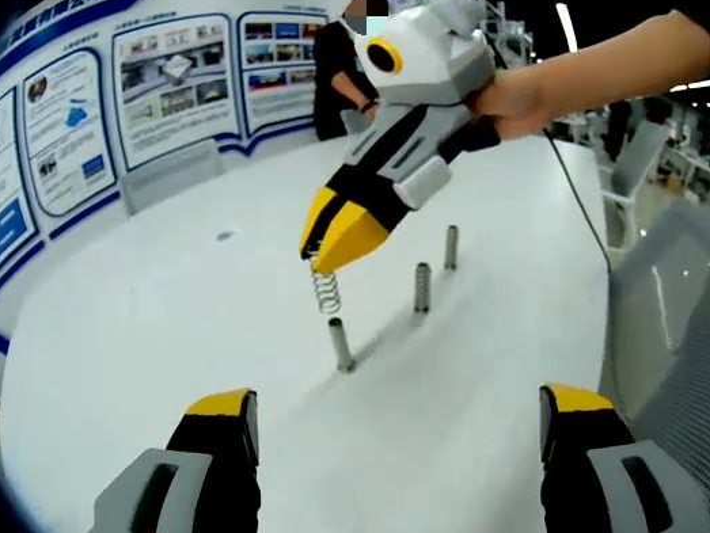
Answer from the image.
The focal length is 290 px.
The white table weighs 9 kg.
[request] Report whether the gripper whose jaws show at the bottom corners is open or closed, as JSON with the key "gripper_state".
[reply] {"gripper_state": "open"}
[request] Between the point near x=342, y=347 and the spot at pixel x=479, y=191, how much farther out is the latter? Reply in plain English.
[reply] The depth offset of the spot at pixel x=479, y=191 relative to the point near x=342, y=347 is 33.9 centimeters.
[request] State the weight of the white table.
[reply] 9 kg
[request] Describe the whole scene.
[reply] A white table holds a few small upright metal posts, and a hand-held white, black and yellow gripper reaches in from the upper right with a coil spring at its tip. Two more yellow-tipped jaws show at the bottom corners of the view. Behind the table are blue and white posters, a person in dark clothing, and a busy room with chairs.
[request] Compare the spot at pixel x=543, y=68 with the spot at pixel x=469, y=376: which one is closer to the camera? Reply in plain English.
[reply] Of the two, the spot at pixel x=543, y=68 and the spot at pixel x=469, y=376, the one nearest the camera is the spot at pixel x=543, y=68.
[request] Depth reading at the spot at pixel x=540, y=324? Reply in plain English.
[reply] As far as I can tell, the spot at pixel x=540, y=324 is 25.3 centimeters from the camera.
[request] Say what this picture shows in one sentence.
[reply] A hand-held gripper with yellow tips holds a coil spring above a small metal post on a white table.
